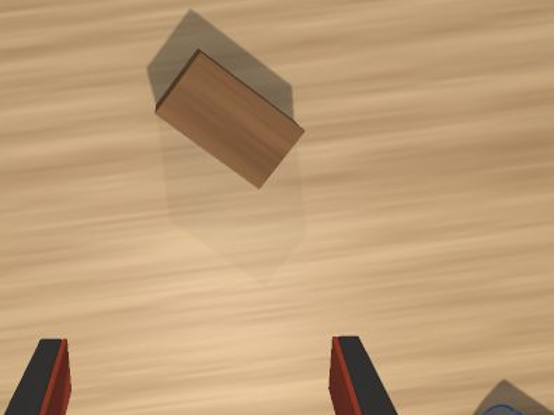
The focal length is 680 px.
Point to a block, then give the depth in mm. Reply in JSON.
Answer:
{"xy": [227, 119], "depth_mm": 243}

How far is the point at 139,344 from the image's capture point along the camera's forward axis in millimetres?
287

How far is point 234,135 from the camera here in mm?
245

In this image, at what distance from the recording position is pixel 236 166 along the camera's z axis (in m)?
0.25

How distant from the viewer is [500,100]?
280 mm

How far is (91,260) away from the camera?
273mm

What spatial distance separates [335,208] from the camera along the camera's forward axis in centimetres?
28.3

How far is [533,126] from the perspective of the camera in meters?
0.28

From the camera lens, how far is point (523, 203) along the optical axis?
0.967 feet
